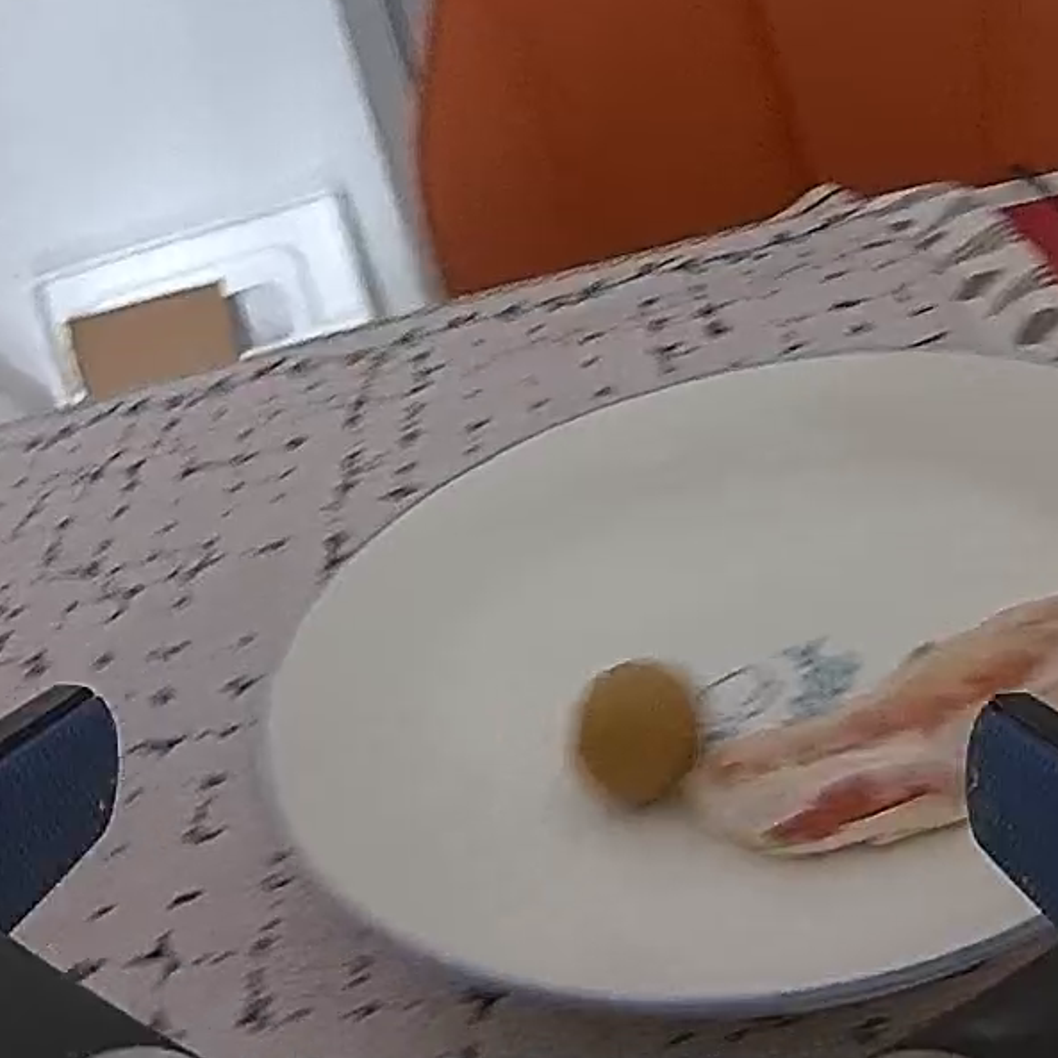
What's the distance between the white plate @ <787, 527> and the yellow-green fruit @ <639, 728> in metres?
0.09 metres.
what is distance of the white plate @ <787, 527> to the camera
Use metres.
0.32 metres.
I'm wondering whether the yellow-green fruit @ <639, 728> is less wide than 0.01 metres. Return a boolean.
False
